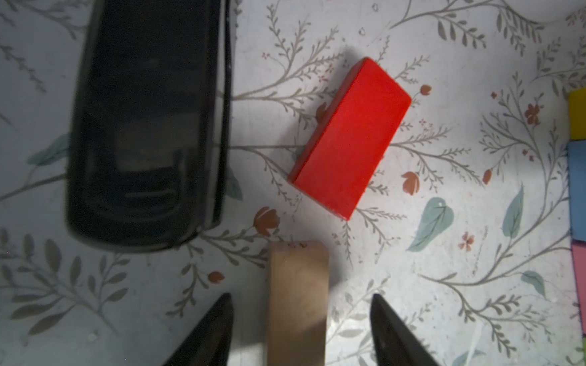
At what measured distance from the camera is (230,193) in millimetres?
97

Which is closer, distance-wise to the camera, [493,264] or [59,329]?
[59,329]

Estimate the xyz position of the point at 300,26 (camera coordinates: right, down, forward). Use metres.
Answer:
(0.004, -0.067, 0.100)

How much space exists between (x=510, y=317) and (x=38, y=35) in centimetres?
26.2

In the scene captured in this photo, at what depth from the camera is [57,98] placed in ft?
0.273

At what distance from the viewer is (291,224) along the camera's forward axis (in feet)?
0.337

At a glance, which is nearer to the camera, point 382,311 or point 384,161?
point 382,311

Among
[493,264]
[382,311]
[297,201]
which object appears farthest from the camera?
[493,264]

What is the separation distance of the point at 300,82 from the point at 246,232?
0.067 m

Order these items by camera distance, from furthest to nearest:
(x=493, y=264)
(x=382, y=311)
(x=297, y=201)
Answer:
1. (x=493, y=264)
2. (x=297, y=201)
3. (x=382, y=311)

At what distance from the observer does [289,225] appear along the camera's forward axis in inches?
4.04

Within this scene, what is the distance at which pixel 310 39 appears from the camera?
102 mm

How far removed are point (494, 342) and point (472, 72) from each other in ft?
0.490

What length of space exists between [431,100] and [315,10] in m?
0.073

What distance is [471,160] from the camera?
0.405ft

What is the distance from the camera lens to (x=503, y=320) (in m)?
0.133

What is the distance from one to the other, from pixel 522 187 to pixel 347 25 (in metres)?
0.139

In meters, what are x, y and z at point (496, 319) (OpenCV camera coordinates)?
(0.122, 0.076, 0.131)

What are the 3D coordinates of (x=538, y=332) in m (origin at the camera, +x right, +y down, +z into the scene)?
(0.157, 0.089, 0.139)

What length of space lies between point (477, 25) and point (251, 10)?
12.5cm

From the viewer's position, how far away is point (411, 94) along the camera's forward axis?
0.114m

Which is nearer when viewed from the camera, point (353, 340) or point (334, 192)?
point (334, 192)

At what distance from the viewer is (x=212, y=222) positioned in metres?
0.092
